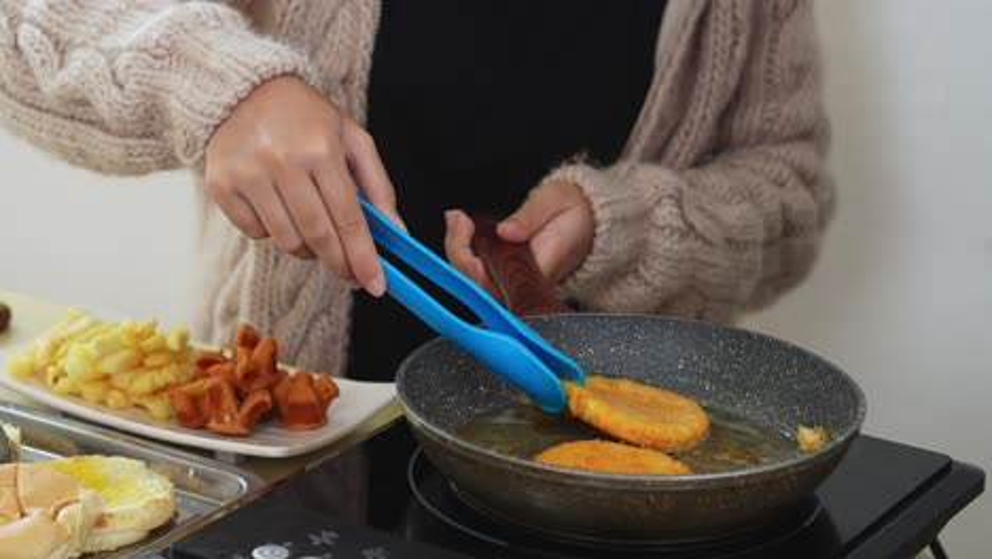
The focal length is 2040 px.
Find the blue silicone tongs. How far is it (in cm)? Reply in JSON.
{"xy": [473, 339], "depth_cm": 114.5}
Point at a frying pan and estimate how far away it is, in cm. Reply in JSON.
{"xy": [643, 361], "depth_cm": 125.9}
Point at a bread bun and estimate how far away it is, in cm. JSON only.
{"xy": [121, 498], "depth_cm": 115.2}
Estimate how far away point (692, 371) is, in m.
1.246
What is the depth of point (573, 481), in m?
1.020
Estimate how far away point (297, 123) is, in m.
1.225
